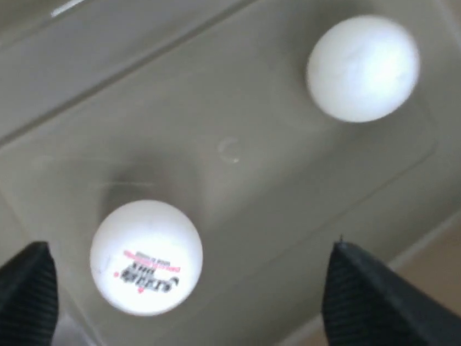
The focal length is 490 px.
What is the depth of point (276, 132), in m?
0.206
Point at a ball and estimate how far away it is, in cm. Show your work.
Location: (363, 59)
Opposite edges: (363, 16), (363, 121)
Size in pixels = 121 - 16 = 105 px
Physical size ~ 4.1 cm
Depth = focal length * physical size / size in pixels = 490 * 4.1 / 105 = 19.1 cm
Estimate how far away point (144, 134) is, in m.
0.195
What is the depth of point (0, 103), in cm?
18.4
